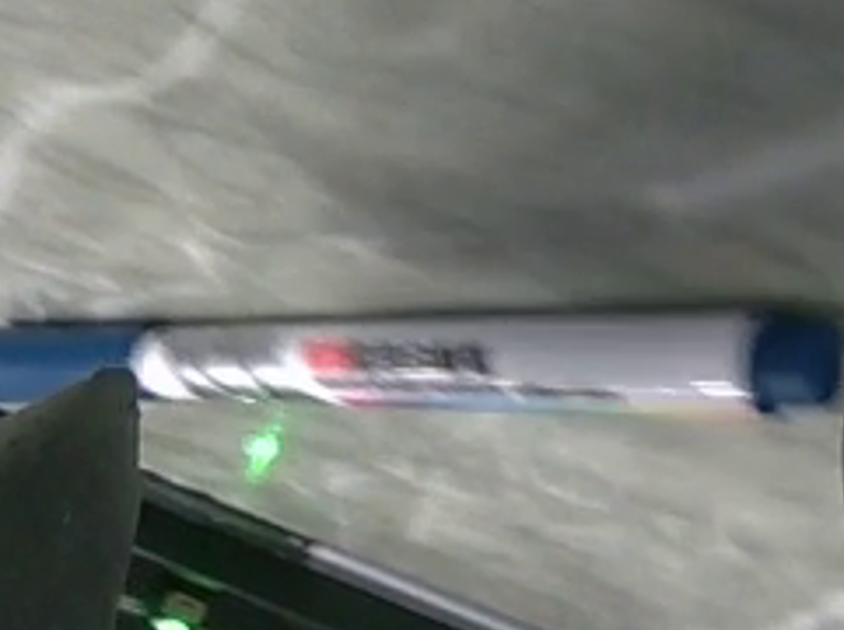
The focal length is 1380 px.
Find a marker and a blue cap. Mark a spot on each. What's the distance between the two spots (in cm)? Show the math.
Marker: pixel (698, 358), depth ≈ 14.1 cm
Blue cap: pixel (793, 348), depth ≈ 13.6 cm
Offset in the image plane ≈ 0.9 cm
Depth offset = 14.1 − 13.6 = 0.5 cm
Straight-line distance = √(offset in the image plane² + depth offset²) = √(0.9² + 0.5²) = 1.0 cm
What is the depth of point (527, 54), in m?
0.12
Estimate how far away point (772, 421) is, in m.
0.16
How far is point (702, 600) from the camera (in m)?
0.21
